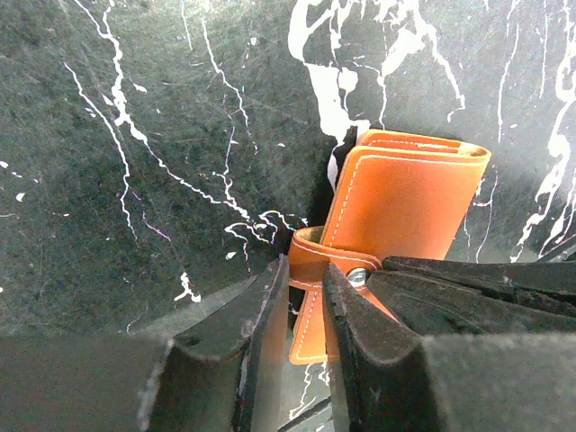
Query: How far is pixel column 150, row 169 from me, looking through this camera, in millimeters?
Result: Around 115 millimeters.
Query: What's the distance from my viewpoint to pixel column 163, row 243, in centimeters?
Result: I'd estimate 12.9 centimeters.
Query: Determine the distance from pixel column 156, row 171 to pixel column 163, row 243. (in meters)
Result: Best guess: 0.026 meters.
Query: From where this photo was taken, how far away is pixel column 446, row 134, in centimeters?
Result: About 16.6 centimeters.
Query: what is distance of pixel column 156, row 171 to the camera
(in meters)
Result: Estimated at 0.115 meters.
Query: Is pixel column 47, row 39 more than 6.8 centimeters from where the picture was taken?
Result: Yes
